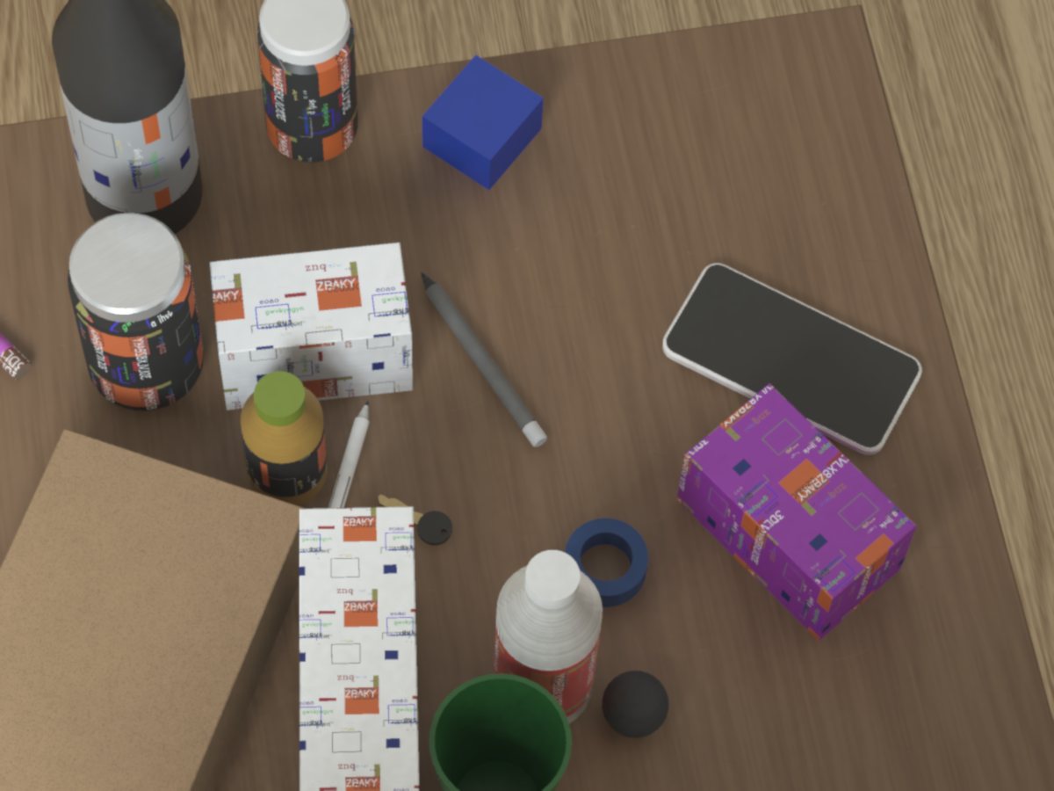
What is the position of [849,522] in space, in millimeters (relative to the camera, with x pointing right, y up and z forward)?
(191, -75, 1784)

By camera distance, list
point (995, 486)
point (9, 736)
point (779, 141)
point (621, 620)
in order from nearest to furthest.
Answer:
1. point (9, 736)
2. point (621, 620)
3. point (779, 141)
4. point (995, 486)

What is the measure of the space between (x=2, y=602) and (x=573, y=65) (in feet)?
1.768

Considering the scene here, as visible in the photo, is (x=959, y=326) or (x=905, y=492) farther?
(x=959, y=326)

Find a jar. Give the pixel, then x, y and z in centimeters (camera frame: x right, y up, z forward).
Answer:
[135, 311], at (-22.9, 4.9, 176.0)

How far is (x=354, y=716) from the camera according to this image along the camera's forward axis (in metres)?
1.652

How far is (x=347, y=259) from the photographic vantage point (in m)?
1.839

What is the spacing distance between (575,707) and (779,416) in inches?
8.44

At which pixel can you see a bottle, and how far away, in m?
[284, 439], 1.779 m

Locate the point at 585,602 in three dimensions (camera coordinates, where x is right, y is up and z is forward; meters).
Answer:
(0.033, -0.116, 1.681)

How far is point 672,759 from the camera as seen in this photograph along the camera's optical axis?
1.791 m

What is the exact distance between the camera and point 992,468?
2898 mm

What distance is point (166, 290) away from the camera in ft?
5.792

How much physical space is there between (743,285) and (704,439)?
15.4 cm

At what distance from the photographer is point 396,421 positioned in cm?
188.2

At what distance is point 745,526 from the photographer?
1.800m

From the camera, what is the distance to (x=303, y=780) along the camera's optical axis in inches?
64.41

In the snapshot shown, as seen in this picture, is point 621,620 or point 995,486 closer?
point 621,620

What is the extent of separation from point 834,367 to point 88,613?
1.624 ft
